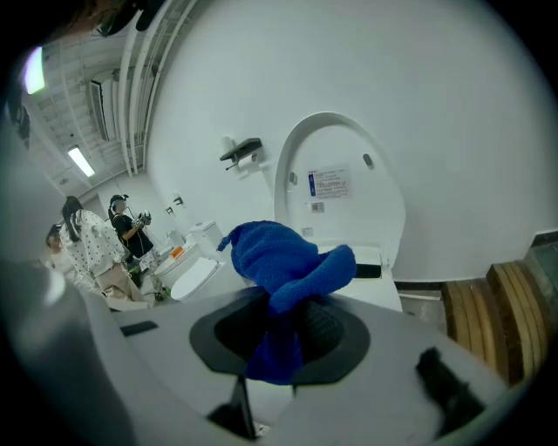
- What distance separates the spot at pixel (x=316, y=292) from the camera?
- approximately 8.2 cm
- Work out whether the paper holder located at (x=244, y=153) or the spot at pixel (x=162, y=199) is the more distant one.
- the spot at pixel (x=162, y=199)
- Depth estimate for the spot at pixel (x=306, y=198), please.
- approximately 48.5 cm
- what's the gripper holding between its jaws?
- A blue cloth is held between the gripper's jaws.
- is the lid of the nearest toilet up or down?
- It's up, leaning back toward the wall.
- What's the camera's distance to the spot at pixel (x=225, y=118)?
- approximately 68.0 cm
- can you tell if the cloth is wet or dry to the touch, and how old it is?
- No, the photo can't show how old the cloth is or how it feels to the touch.
